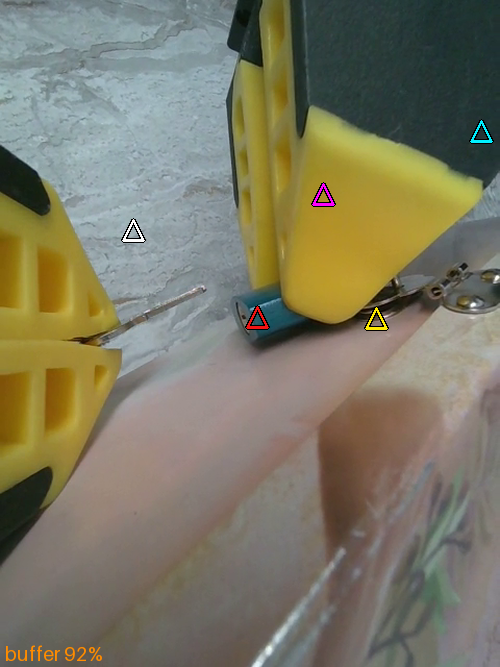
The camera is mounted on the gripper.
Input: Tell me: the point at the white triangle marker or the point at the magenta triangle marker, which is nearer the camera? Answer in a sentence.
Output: Of the point at the white triangle marker and the point at the magenta triangle marker, the one in front from the camera's view is the point at the magenta triangle marker.
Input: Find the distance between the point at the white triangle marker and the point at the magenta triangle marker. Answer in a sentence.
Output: The distance from the point at the white triangle marker to the point at the magenta triangle marker is 6.5 inches.
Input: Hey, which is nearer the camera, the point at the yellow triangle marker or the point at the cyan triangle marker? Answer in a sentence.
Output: Comparing how far the point at the yellow triangle marker and the point at the cyan triangle marker are from the camera, the nearer is the point at the cyan triangle marker.
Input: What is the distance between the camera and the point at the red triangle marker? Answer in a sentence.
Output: The z-distance from the camera to the point at the red triangle marker is 3.5 inches.
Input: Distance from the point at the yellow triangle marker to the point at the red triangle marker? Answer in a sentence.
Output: The point at the red triangle marker and the point at the yellow triangle marker are 1.1 inches apart.
